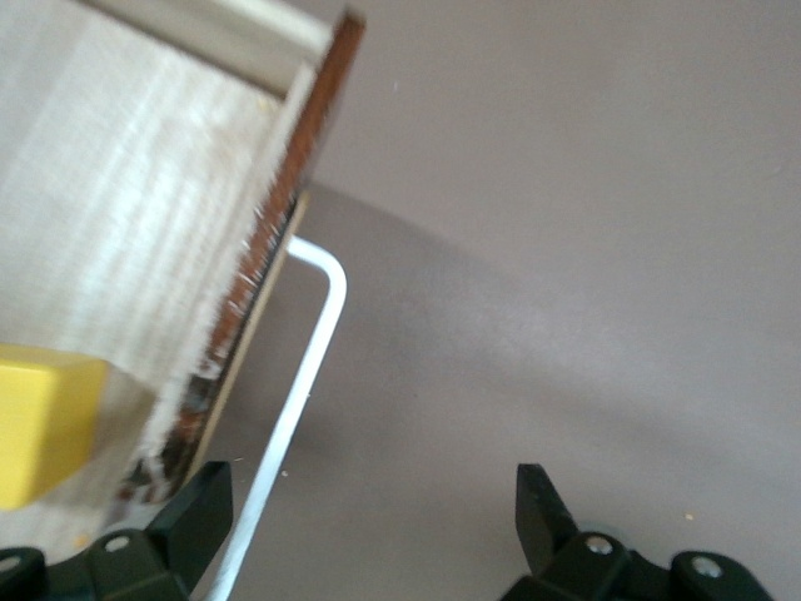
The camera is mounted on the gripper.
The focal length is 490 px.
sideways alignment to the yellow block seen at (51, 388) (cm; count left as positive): +11
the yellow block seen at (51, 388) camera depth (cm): 17
